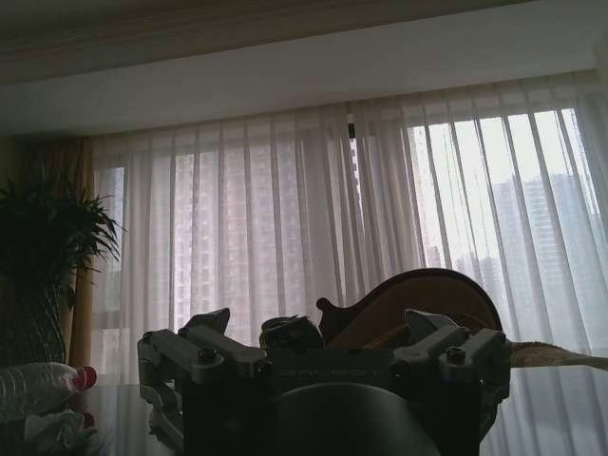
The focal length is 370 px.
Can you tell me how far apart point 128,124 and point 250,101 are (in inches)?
36.18

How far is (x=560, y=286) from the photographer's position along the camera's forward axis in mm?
2237

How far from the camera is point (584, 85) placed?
250.0 cm

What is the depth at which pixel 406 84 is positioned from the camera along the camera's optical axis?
2338mm

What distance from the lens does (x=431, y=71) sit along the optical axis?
2.216 meters

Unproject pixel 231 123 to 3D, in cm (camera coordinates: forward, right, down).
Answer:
(278.7, -51.2, -79.7)

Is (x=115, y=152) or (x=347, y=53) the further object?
(x=115, y=152)

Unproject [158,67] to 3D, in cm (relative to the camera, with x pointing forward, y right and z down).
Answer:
(197.8, -75.7, -87.0)

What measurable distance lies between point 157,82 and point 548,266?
2593mm

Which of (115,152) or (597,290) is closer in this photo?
(597,290)

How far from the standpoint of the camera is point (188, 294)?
2.546 m

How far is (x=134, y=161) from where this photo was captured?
9.354 ft

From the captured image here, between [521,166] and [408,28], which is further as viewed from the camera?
[521,166]

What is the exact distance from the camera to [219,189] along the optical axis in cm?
268.5

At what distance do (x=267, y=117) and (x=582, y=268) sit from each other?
2300 millimetres

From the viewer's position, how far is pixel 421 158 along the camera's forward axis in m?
2.560

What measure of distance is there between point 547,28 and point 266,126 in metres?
1.761

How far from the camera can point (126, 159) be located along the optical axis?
2.867 m

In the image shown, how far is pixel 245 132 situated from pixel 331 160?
0.677m

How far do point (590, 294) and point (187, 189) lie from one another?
2.706 m

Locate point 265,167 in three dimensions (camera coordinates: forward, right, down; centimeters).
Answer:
(267.6, -24.4, -44.9)
